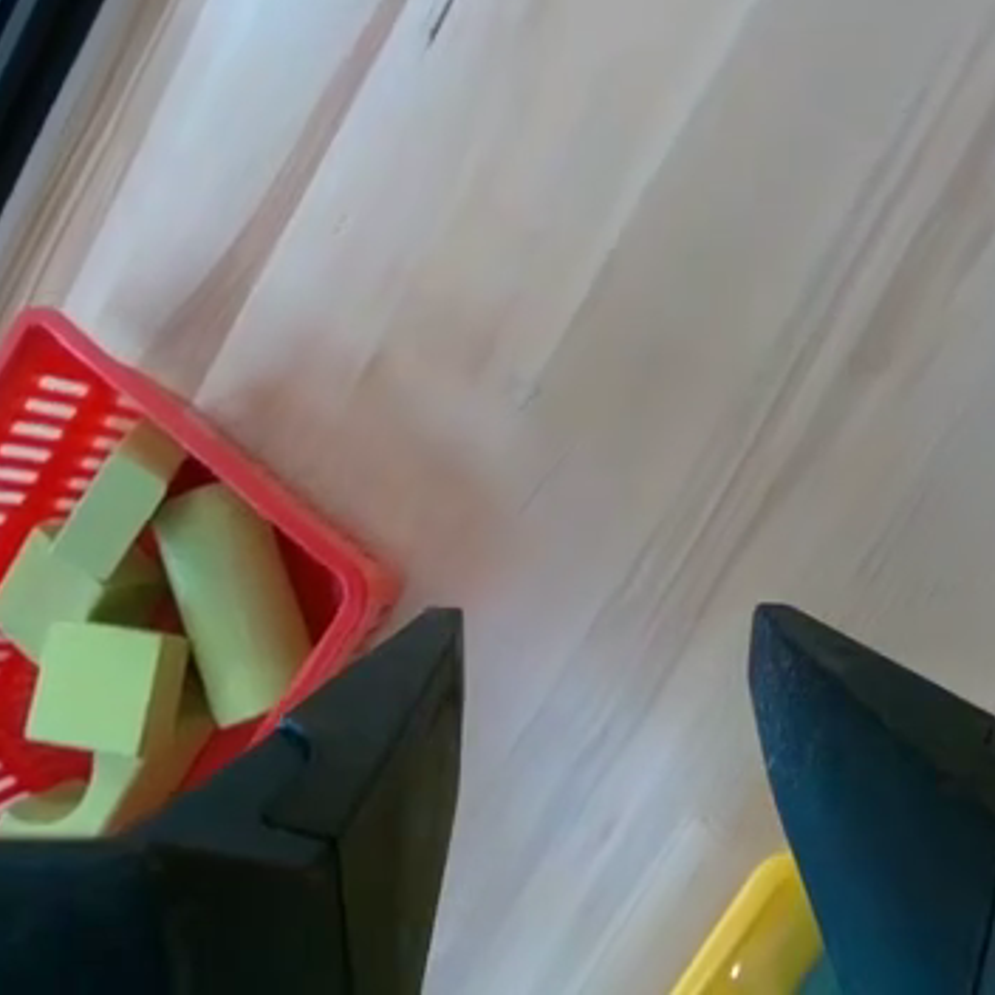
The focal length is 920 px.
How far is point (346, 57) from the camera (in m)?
0.256
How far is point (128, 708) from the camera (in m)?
0.220
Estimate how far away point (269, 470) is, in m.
0.261
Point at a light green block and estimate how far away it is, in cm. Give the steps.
Location: (117, 504)
Edge pixels: (90, 482), (149, 521)
Apparent size = sqrt((149 - 90)^2 + (521 - 482)^2) = 71 px
Actual size: about 1.7 cm
Depth = focal length * actual size / apparent size = 920 * 1.7 / 71 = 22.0 cm
